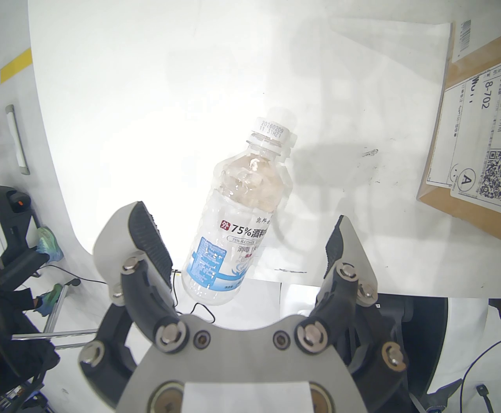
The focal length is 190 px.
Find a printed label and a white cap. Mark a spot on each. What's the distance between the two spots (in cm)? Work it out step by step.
Printed label: at (232, 231), depth ~ 15.1 cm
White cap: at (275, 135), depth ~ 14.0 cm
Difference in the image plane ~ 8.1 cm
Depth difference = 15.1 - 14.0 = 1.1 cm
Total distance = sqrt(difference in the image plane**2 + depth difference**2) = sqrt(8.1**2 + 1.1**2) = 8.2 cm
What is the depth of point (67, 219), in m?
1.203
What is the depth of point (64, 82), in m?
0.228
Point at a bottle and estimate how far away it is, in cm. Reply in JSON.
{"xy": [245, 194], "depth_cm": 14.6}
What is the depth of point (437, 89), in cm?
13.8
